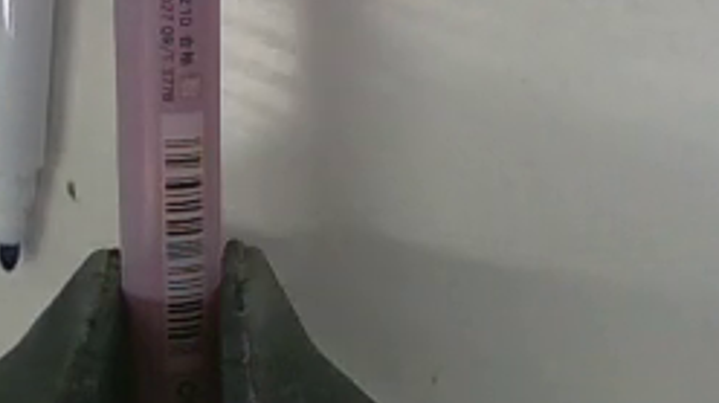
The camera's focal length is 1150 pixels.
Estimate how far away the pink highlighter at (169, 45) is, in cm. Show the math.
Real size ≈ 1.1 cm
Endpoints: (117, 46), (219, 45)
Size in the image = √((219 - 117)² + (46 - 45)²) = 102 px
Depth = focal length × real size / size in the image = 1150 × 1.1 / 102 = 12.4 cm
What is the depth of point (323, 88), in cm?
14.7
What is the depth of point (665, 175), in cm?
13.4
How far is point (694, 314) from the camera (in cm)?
13.7
